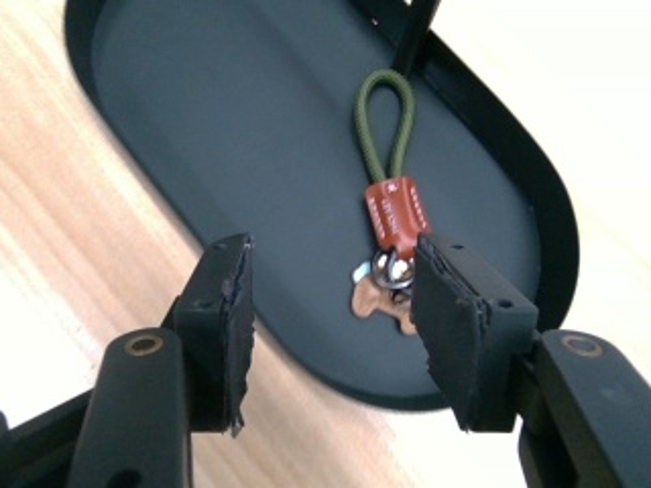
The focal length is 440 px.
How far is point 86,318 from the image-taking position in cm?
21.5

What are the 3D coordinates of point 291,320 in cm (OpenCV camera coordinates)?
(-1.7, 3.8, 22.1)

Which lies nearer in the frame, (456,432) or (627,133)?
(456,432)

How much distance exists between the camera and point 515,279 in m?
0.230

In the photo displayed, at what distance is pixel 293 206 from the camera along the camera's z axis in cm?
23.2

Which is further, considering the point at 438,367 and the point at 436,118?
the point at 436,118

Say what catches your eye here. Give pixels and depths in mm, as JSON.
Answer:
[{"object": "black oval tray", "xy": [273, 133], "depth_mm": 238}, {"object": "keychain", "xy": [393, 210], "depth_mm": 222}]

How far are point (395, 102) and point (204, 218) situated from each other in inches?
4.78

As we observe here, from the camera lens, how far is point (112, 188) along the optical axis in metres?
0.227

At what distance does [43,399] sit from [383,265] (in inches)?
7.08

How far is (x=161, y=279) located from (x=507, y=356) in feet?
0.605

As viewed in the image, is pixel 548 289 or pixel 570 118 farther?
pixel 570 118

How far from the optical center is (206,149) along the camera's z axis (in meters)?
0.234

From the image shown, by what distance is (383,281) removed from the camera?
0.219 metres

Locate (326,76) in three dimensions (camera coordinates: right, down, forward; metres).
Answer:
(0.000, -0.093, 0.246)

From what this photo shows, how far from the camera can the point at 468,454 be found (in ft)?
0.708

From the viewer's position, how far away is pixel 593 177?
243 mm

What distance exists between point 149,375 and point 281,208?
17.4cm
